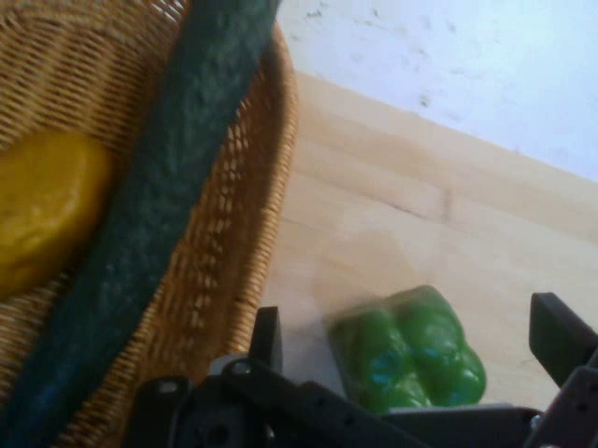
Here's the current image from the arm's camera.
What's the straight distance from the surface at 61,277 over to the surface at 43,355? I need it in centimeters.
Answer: 4.9 cm
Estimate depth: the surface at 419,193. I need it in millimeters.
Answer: 362 mm
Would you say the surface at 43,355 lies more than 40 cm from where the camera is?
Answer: Nope
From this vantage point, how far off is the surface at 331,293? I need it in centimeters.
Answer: 32.9 cm
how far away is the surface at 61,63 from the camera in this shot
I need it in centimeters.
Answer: 32.8 cm
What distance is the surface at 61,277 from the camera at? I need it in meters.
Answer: 0.280 m
